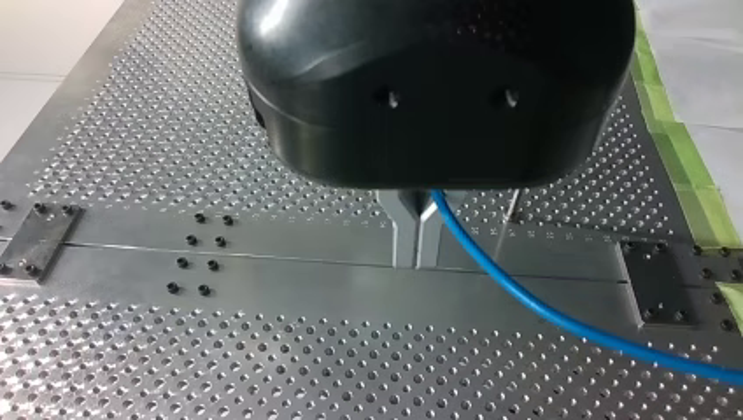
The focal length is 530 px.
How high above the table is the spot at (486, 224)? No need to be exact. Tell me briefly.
It's 0.00 m up.
